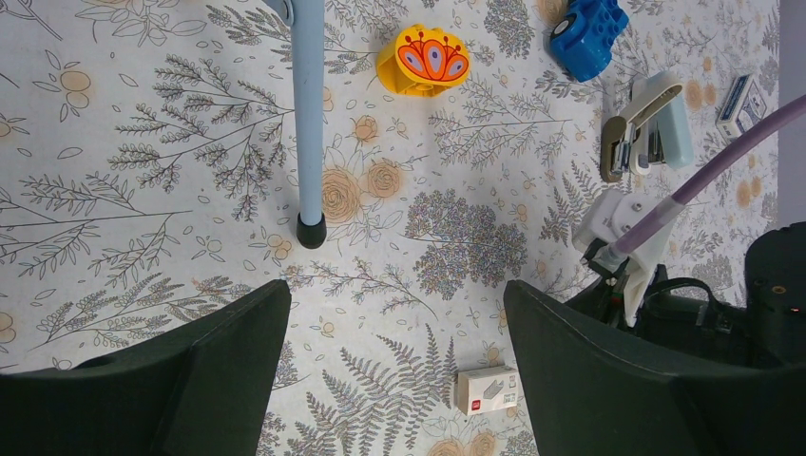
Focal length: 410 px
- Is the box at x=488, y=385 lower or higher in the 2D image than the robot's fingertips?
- lower
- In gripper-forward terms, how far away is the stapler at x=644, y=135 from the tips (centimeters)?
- 27.4 cm
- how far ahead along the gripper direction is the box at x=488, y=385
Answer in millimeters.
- 39 mm
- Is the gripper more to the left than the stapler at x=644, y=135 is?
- yes
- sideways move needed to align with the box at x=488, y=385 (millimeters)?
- right by 71 mm
